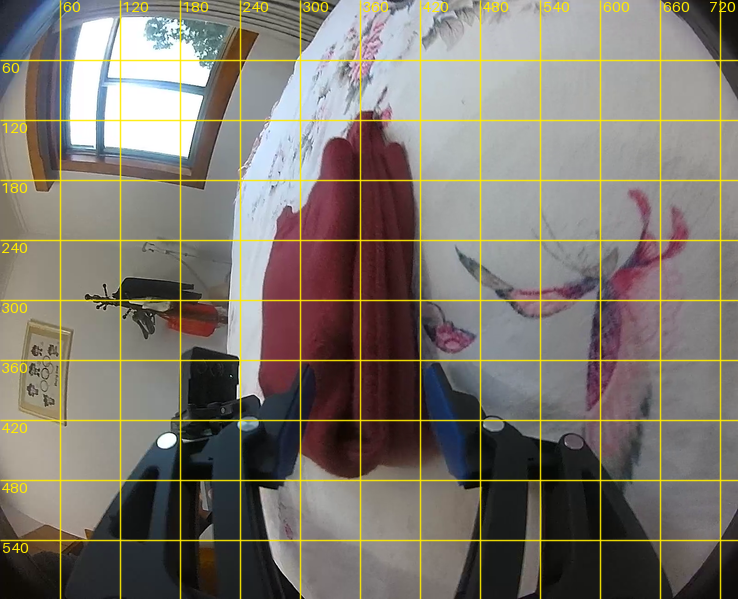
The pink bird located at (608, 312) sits 2.8 inches from the camera.
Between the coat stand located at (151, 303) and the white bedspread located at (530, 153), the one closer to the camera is the white bedspread.
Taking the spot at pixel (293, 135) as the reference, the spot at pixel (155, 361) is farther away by 49.9 inches.
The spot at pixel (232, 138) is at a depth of 63.2 inches.
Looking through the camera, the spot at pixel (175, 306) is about 77.0 inches away.
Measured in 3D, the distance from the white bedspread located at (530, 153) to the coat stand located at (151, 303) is 98.4 inches.
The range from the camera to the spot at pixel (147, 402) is 68.9 inches.
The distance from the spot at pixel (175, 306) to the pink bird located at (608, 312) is 100.2 inches.
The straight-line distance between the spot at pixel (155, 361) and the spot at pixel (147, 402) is 14.7 inches.
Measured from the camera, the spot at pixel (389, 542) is 5.6 inches away.
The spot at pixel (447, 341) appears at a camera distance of 5.4 inches.
